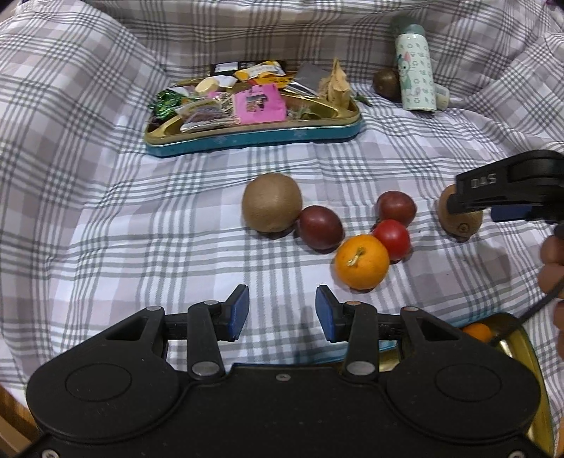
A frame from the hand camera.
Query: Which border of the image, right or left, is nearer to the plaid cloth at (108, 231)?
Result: left
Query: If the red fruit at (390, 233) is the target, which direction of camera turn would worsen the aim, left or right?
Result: left
